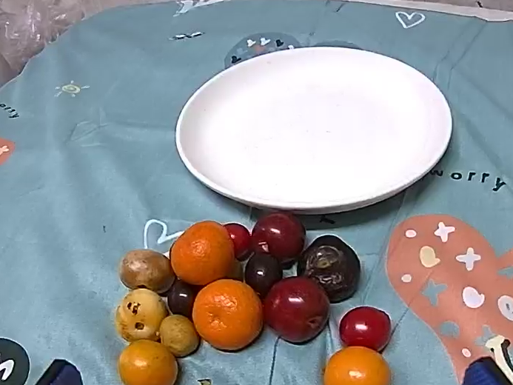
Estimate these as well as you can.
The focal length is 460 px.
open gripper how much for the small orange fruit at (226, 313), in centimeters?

roughly 4.5 centimeters

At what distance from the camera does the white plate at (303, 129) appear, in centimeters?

Maybe 43.3 centimeters.

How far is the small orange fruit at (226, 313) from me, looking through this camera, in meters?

Roughly 0.279 meters from the viewpoint.

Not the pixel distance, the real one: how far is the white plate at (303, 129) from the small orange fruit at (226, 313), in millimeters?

About 223 millimeters, straight-line.

